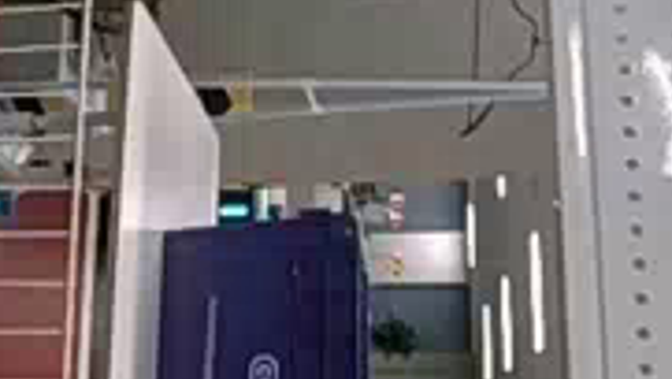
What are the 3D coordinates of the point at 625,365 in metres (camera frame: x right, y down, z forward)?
(0.130, 0.081, 0.380)

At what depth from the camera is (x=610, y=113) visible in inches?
16.52

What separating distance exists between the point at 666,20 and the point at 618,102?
5.0 cm

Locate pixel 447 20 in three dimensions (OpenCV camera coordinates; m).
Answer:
(0.285, -0.443, 2.284)

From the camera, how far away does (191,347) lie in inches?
49.43

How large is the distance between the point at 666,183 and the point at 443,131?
2181mm

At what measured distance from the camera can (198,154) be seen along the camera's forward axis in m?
1.597

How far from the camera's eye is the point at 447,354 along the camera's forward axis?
1024.7 cm

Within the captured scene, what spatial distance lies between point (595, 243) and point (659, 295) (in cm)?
3.6

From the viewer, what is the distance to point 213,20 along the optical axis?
93.37 inches

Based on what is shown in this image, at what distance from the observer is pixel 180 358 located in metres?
1.252

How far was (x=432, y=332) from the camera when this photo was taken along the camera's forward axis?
1032.5 centimetres

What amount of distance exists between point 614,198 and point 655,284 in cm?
4.4

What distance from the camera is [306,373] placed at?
121.1 centimetres

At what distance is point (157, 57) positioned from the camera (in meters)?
1.348

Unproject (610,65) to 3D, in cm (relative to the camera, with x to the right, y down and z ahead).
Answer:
(13.3, -5.9, 42.8)

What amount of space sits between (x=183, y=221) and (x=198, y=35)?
3.396 feet
